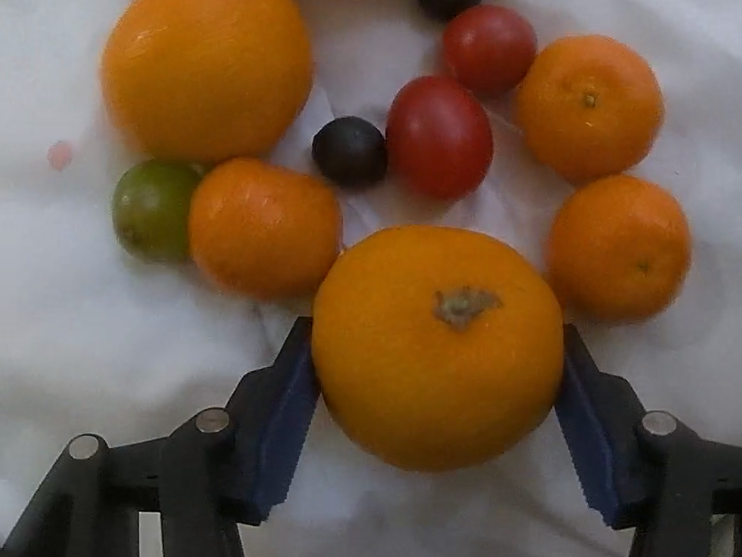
If the wrist rolled 180 degrees so the camera is upside down, would the green fruit at (x=152, y=197) show up to the left or right of the large orange at (x=438, y=330)?

right

Taking min over x of the image's centre point and the green fruit at (x=152, y=197), which would be picked, the object or the centre?

the object

